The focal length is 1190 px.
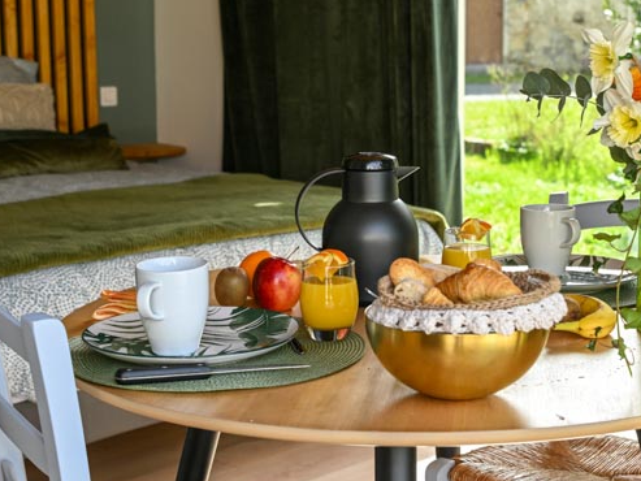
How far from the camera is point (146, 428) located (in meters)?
3.63

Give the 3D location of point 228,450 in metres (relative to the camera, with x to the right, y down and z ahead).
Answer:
(-0.26, 0.60, 3.42)

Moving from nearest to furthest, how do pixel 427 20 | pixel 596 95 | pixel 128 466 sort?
pixel 596 95 → pixel 128 466 → pixel 427 20

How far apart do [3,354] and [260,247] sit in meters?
0.81

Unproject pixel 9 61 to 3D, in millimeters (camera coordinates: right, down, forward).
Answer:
(-1262, -729, 4905)

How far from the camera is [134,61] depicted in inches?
216

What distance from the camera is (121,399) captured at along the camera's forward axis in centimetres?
142

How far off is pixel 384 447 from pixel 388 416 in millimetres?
157

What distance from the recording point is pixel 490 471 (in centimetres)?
189

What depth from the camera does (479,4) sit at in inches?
261

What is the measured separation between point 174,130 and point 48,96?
0.86 metres

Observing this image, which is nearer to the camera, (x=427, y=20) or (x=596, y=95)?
(x=596, y=95)

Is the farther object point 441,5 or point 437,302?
point 441,5

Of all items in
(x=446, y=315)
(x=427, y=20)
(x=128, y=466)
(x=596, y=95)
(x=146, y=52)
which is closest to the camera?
(x=446, y=315)

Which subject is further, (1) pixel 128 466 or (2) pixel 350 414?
(1) pixel 128 466

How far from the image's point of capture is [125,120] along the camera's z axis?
18.0 ft

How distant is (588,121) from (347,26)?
157cm

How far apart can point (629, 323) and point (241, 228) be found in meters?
1.76

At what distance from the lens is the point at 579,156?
594 cm

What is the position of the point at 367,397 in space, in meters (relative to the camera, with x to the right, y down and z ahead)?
(0.06, 0.19, 1.42)

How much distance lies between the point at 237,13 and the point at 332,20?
709 mm

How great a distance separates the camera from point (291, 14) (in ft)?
16.3

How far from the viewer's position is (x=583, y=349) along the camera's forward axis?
1.61 m
